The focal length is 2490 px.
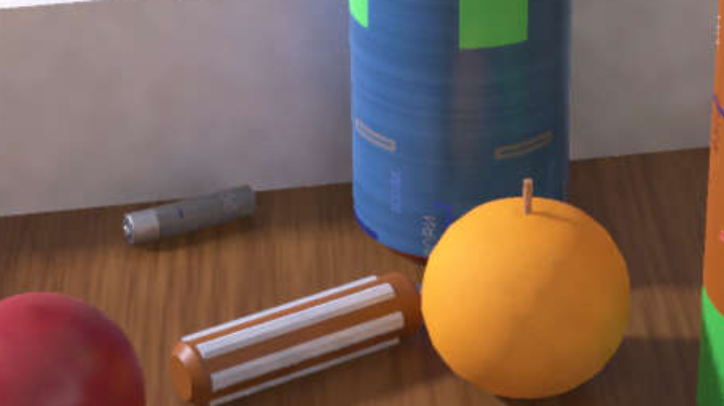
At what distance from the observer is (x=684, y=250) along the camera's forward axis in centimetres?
80.0

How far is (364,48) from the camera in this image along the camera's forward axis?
0.770 m

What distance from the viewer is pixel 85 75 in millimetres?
810

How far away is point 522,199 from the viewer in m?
0.717

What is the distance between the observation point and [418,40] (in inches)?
29.61

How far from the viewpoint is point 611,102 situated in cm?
85.0
